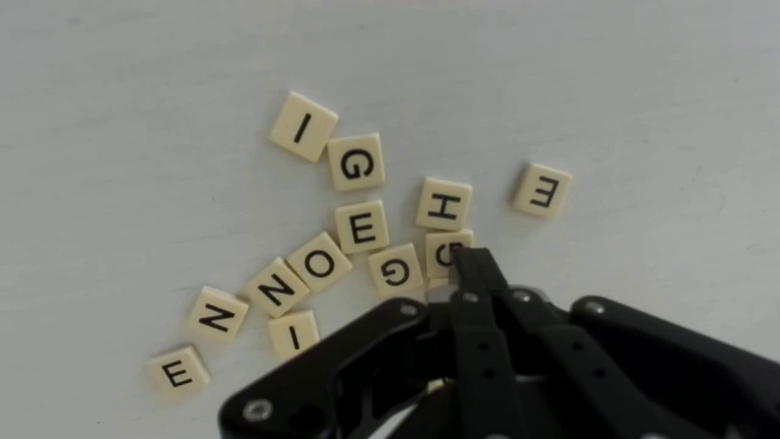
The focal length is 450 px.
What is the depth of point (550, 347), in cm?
9.7
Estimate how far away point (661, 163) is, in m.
0.18
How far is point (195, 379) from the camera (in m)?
0.18
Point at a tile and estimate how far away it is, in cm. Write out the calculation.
Position in the image: (304, 125)
Opposite edges: (279, 114), (328, 140)
Apparent size = sqrt((328 - 279)^2 + (140 - 114)^2) = 55 px
Real size ≈ 1.8 cm
Depth = focal length * real size / apparent size = 450 * 1.8 / 55 = 14.7 cm
